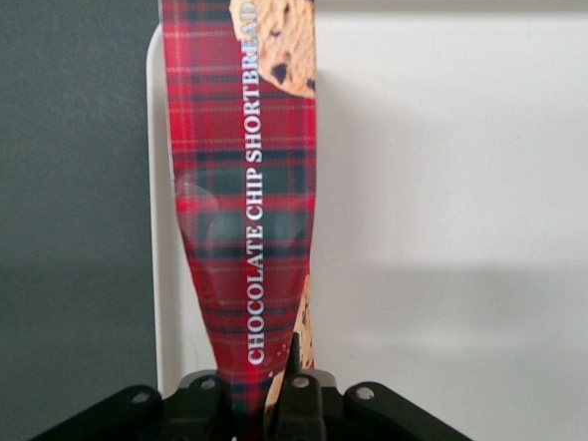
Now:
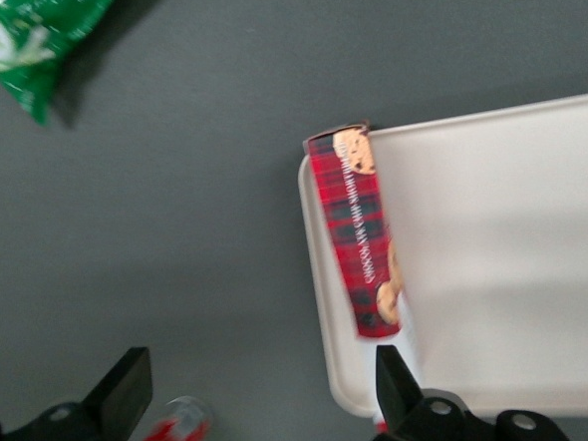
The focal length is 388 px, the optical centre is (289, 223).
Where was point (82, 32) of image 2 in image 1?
out of view
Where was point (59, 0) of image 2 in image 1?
out of view
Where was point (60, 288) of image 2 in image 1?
out of view
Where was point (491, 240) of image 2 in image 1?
[467, 200]
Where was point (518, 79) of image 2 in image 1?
out of view
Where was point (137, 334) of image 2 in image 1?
out of view
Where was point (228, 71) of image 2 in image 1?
out of view
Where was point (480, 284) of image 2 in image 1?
[442, 271]
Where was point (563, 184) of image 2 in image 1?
[581, 119]
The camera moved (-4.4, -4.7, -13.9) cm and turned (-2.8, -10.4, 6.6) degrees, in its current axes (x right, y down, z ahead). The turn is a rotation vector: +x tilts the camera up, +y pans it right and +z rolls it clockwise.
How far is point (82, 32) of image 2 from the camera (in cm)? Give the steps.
Same point in image 1: out of view, so can't triangulate
Estimated depth ≈ 33.3 cm
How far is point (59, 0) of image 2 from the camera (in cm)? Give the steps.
Same point in image 1: out of view, so can't triangulate
Estimated depth ≈ 30.5 cm
